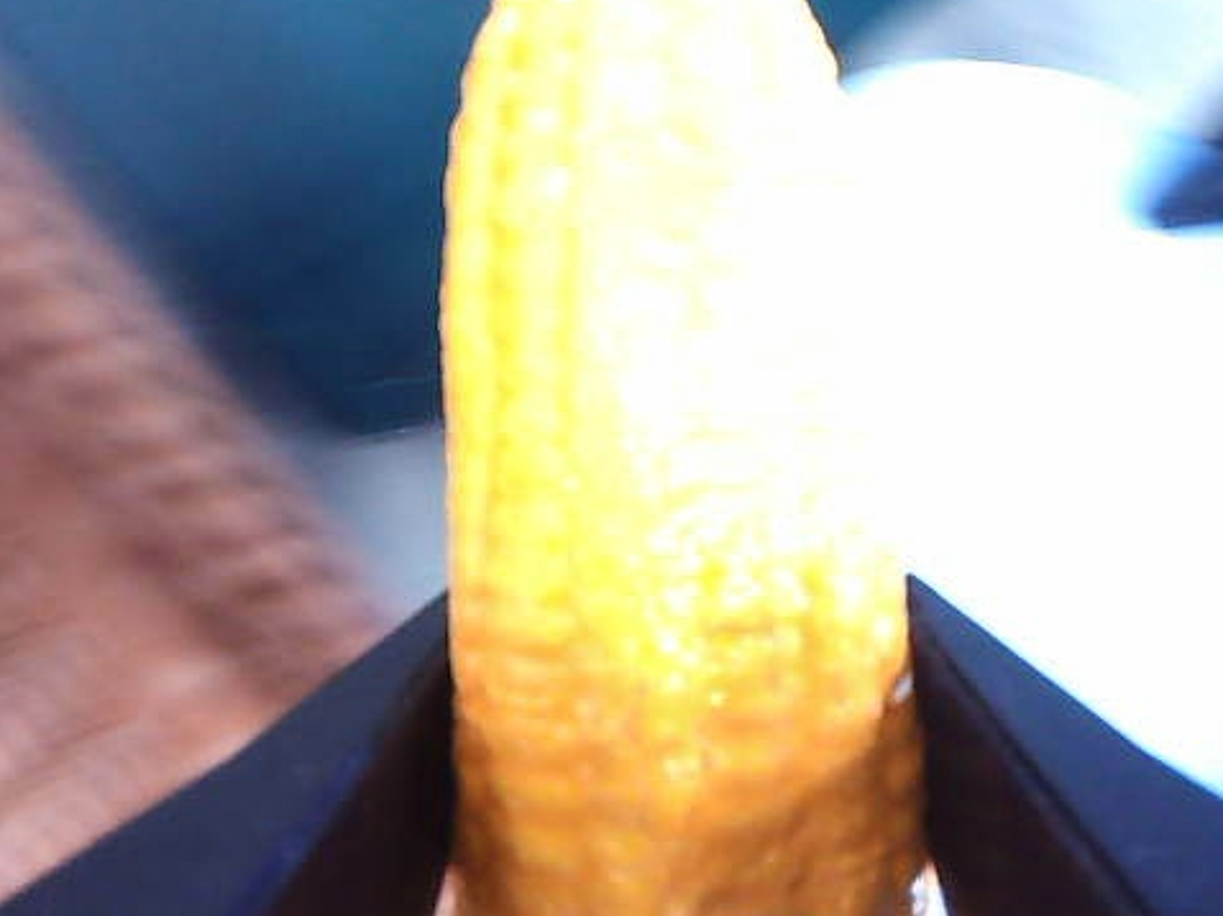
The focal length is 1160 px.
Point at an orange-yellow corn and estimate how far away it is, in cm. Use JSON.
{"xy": [689, 750], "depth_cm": 8.4}
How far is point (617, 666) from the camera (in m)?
0.085
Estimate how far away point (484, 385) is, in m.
0.092
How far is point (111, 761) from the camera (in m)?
0.226
